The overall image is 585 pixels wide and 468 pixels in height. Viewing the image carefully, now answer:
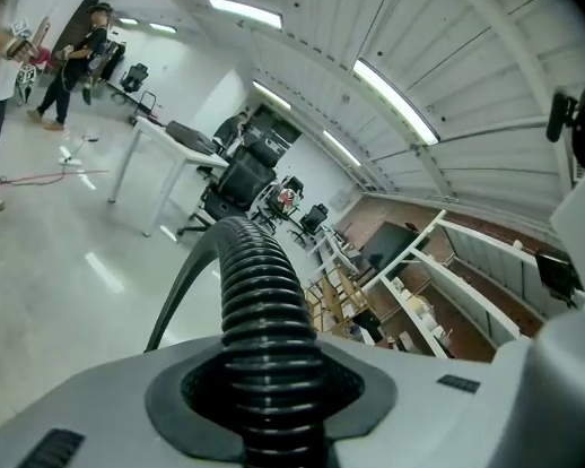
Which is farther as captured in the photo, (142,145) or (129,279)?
(142,145)

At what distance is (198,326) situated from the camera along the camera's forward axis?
924mm

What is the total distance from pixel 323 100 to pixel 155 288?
440.1 cm

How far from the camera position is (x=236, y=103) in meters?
4.253

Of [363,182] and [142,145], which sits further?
[363,182]

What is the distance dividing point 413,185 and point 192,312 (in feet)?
14.964

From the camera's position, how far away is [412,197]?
332.2 cm

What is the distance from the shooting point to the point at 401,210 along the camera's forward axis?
138.48 inches

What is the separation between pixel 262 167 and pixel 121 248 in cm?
151.3

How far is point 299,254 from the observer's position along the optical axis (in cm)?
388.8

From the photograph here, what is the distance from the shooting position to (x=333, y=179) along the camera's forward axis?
224.23 inches

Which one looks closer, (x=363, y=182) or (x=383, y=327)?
(x=383, y=327)

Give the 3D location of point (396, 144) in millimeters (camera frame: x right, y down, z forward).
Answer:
(1949, -1669, 2810)

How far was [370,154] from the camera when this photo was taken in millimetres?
3975

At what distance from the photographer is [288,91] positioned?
12.498 feet

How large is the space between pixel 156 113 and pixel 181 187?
300.6 centimetres

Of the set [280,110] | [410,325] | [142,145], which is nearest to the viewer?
[410,325]

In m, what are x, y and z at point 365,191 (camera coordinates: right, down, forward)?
(2.469, -1.445, 5.627)

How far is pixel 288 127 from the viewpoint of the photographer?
5.345 metres

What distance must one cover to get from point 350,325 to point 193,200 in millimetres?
2535

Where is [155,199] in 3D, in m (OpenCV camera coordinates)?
(-1.477, -0.411, 1.506)

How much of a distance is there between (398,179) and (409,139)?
1.897 meters

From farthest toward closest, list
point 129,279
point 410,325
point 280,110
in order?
point 280,110 > point 410,325 > point 129,279
